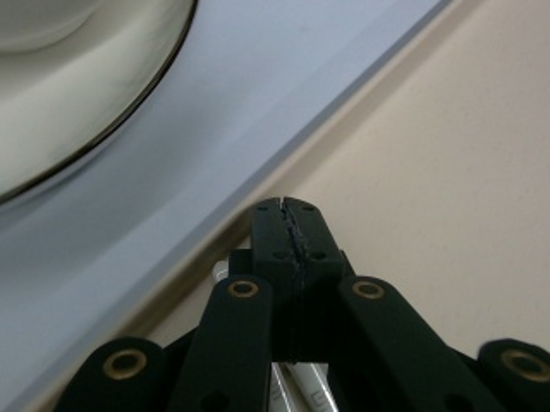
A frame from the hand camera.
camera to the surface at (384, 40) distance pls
Approx. 0.158 metres
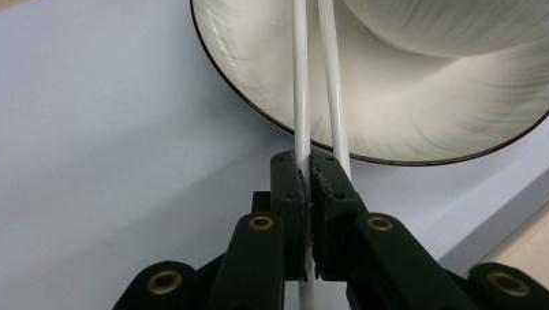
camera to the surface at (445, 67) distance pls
Approx. 0.154 metres
